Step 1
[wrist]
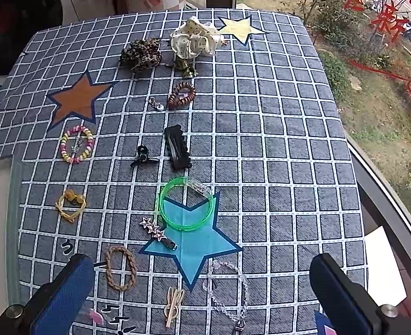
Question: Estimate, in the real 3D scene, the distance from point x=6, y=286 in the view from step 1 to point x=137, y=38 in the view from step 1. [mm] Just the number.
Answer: 561

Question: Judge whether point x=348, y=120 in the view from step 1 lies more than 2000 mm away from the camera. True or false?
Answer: False.

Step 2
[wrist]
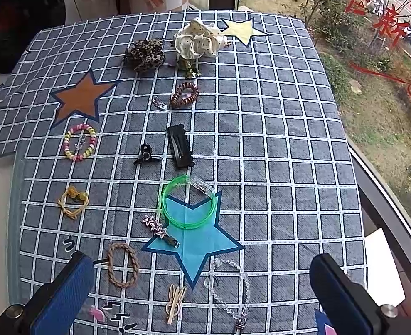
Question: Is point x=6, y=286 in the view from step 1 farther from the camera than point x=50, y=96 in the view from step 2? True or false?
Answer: False.

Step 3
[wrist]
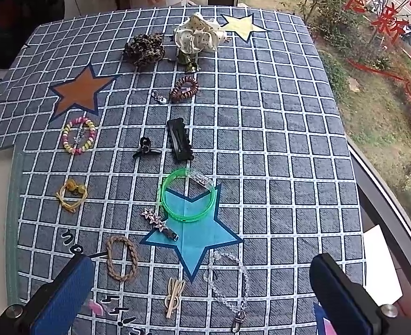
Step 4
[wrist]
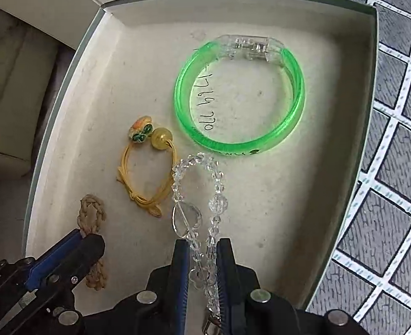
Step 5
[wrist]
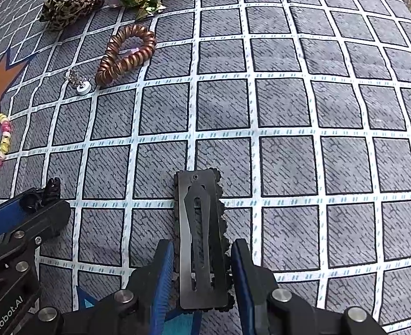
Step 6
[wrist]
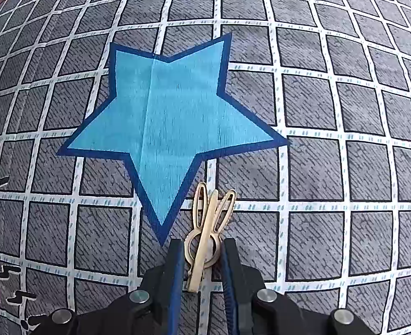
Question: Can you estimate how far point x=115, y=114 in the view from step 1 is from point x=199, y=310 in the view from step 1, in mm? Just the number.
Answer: 344

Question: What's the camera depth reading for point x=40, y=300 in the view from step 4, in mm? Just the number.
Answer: 98

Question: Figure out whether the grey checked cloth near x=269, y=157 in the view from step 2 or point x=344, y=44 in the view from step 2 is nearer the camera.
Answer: grey checked cloth near x=269, y=157 in the view from step 2

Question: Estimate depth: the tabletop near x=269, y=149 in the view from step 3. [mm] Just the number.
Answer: 399

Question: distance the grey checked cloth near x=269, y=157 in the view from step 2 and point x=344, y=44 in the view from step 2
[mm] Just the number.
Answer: 523

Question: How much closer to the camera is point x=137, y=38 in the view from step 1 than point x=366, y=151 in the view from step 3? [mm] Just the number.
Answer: 273

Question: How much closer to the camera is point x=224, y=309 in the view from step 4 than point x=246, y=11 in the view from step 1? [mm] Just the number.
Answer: 504

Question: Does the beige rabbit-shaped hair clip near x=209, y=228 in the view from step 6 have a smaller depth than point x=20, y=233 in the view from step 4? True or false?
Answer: True.

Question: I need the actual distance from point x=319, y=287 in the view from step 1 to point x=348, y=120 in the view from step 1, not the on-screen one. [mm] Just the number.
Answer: 854

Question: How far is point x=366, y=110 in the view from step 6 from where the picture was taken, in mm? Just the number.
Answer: 147

